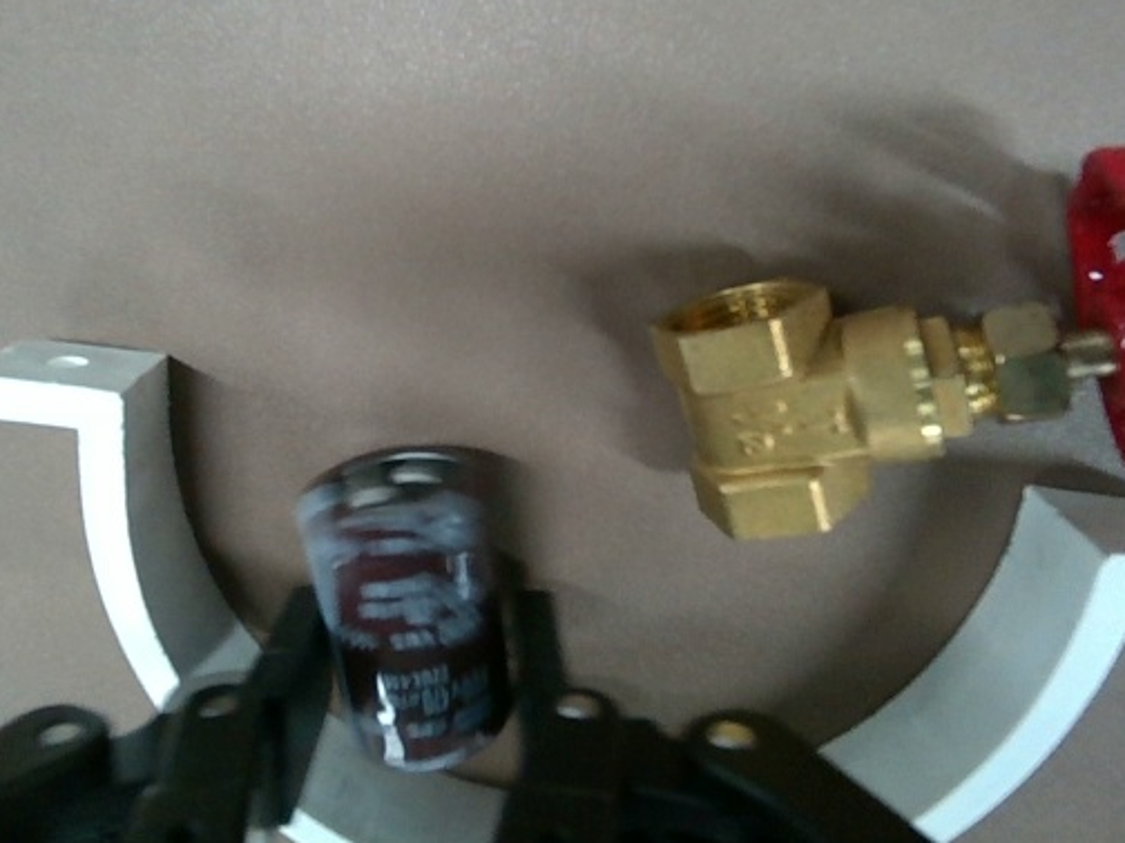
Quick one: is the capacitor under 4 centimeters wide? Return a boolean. true
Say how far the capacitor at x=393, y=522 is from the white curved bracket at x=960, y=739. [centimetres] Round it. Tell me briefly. approx 10 centimeters
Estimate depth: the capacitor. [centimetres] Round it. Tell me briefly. About 13 centimeters.
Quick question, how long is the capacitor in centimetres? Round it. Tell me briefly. Probably 5 centimeters.
